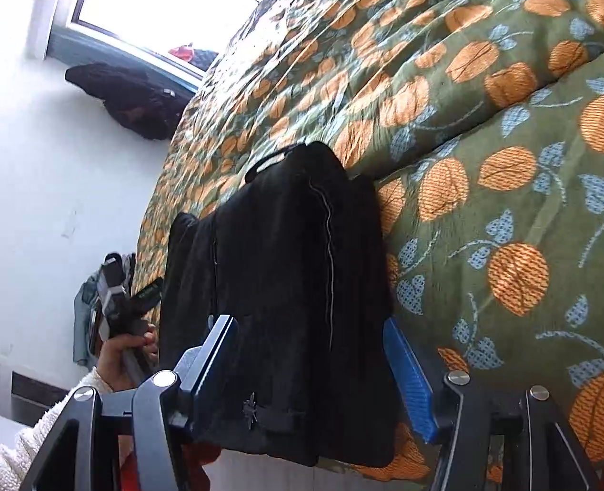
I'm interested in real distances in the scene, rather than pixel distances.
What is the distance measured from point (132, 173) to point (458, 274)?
108.52 inches

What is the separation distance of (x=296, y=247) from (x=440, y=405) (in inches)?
3.91

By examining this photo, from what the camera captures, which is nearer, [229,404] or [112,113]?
[229,404]

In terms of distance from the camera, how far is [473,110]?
0.453 ft

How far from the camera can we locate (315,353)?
0.453 feet

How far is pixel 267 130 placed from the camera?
1.333 feet

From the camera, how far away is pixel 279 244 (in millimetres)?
151

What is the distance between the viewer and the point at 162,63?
7.894ft

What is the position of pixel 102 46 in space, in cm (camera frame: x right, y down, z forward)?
(-197.8, -194.6, 186.3)

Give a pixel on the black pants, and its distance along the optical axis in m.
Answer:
(296,289), 0.144 m

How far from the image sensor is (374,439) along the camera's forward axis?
122 millimetres

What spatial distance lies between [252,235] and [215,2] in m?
3.031

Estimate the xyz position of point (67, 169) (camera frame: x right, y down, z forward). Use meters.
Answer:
(-1.990, -0.634, 1.830)

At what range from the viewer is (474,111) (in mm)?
138

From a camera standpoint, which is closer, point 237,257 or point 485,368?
point 485,368

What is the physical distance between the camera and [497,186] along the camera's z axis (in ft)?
0.378

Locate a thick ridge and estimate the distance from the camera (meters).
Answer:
(518, 107), 0.115 meters

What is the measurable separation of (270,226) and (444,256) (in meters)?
0.091

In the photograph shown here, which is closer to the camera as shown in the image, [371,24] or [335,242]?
[335,242]
